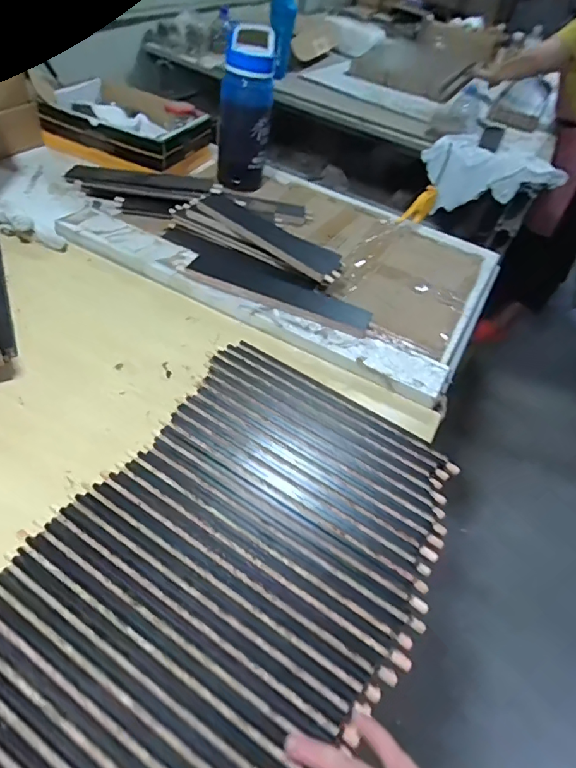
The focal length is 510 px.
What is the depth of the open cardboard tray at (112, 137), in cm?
108.3
